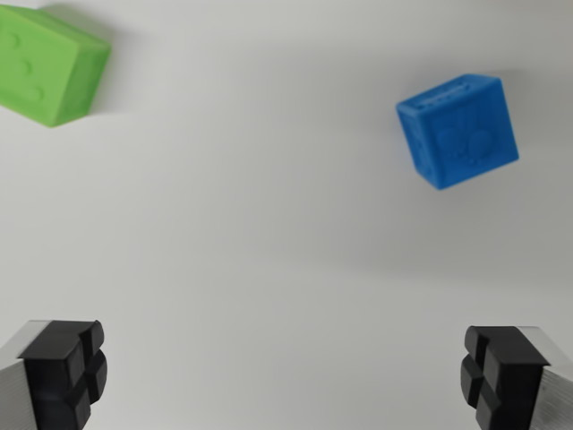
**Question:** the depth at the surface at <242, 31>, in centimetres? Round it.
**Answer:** 31 centimetres

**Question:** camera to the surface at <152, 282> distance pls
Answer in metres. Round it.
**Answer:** 0.37 metres

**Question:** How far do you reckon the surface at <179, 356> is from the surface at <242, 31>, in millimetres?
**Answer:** 265 millimetres

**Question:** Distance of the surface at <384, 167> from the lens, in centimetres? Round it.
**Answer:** 34 centimetres

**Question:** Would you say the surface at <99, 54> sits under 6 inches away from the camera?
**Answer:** no

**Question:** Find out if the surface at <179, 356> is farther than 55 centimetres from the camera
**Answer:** no

